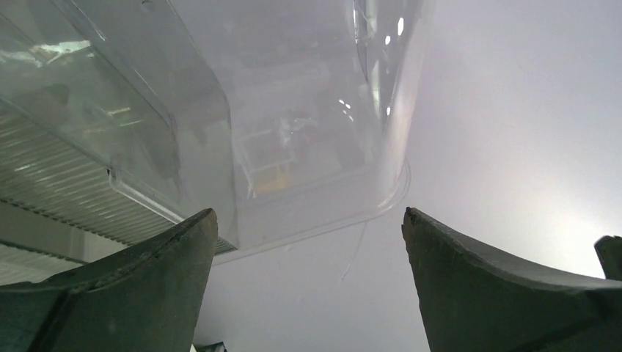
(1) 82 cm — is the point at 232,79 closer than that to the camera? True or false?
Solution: True
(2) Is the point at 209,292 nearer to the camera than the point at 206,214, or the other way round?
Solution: The point at 206,214 is closest.
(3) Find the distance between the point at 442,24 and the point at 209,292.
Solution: 52.6 cm or so.
